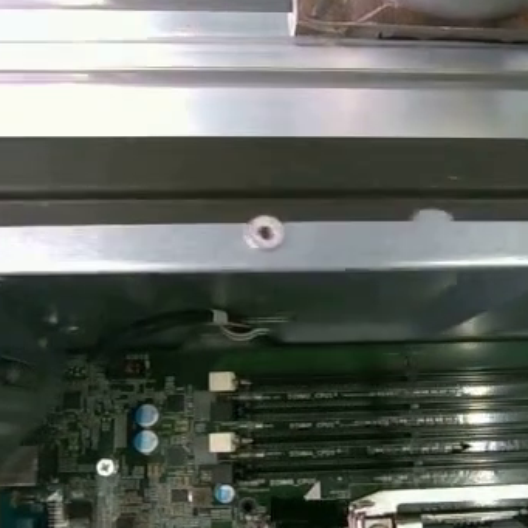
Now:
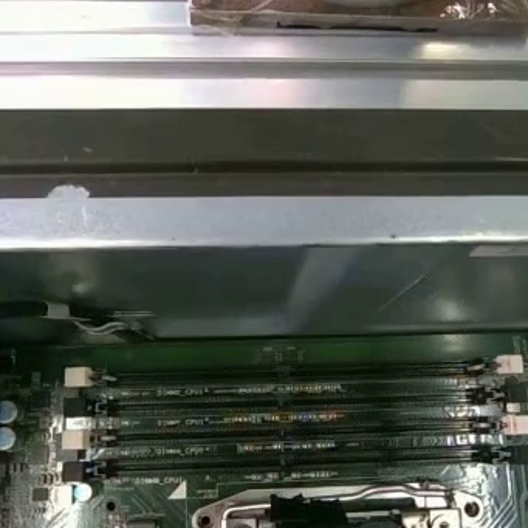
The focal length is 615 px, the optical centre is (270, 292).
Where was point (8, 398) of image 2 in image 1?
[147, 402]
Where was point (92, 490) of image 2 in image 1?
[234, 491]
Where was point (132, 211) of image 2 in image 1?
[490, 234]
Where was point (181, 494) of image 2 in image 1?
[316, 495]
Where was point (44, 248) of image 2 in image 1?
[413, 268]
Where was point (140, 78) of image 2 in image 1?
[249, 87]
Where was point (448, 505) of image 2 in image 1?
out of view
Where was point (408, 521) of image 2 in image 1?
out of view
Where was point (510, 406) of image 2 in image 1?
out of view
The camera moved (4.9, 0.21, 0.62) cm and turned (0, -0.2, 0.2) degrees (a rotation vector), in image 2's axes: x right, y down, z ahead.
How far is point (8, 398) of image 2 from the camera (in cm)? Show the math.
Match in image 1: (147, 402)
Lens distortion: small
With the camera's turn undone = (147, 402) rotated by (0, 0.2, -0.2) degrees = (150, 402)
Shift in x = 150 - 8 = 142 px
Pixels from centre = 150 - 270 = -120 px
Depth = (focal length · move right - pixels from centre · move ahead) / shift = (615 · 4.9 - (-120) · 0.62) / 142 = (3013.5 - (-74.4)) / 142 = 3087.9 / 142 = 21.7 cm
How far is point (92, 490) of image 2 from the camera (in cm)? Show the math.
Match in image 1: (234, 491)
Lens distortion: small
With the camera's turn undone = (234, 491) rotated by (0, 0.2, -0.2) degrees = (237, 491)
Shift in x = 237 - 92 = 145 px
Pixels from centre = 237 - 270 = -33 px
Depth = (focal length · move right - pixels from centre · move ahead) / shift = (615 · 4.9 - (-33) · 0.62) / 145 = (3013.5 - (-20.46)) / 145 = 3033.96 / 145 = 20.9 cm
